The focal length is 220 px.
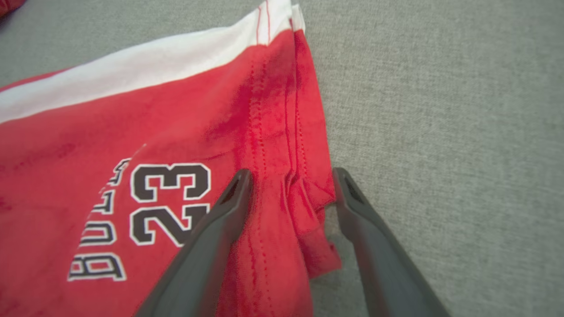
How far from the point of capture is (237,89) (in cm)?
10.3

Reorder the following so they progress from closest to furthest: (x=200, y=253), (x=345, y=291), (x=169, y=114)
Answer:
1. (x=200, y=253)
2. (x=345, y=291)
3. (x=169, y=114)

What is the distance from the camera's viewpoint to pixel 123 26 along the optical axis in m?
0.166

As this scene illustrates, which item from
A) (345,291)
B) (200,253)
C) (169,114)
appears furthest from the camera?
(169,114)

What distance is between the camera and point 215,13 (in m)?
0.152

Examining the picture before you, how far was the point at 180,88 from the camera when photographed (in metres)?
0.118

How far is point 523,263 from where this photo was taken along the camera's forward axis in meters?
0.080

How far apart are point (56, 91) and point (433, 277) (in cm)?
21.5

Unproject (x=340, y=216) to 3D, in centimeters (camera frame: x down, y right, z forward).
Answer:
(2.2, 2.3, 8.5)

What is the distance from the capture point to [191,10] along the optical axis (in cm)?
15.8

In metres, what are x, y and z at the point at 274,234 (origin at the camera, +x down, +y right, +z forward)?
(0.031, -0.003, 0.089)

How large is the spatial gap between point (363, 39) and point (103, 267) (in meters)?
0.167

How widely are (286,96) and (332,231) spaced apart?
0.067 m

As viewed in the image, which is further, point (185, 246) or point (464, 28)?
point (464, 28)

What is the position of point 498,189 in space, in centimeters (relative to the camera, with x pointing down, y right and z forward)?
(1.3, 9.1, 8.9)

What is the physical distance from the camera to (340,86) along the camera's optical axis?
0.379 feet

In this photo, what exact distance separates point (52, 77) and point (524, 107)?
260mm

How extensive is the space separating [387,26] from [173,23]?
0.476ft

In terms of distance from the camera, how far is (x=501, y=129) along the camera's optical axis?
0.096 meters

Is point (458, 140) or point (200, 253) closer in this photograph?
point (200, 253)

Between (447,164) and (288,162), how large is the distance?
7.0cm

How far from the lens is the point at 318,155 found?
0.103 m

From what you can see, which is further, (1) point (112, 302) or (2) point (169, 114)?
(2) point (169, 114)
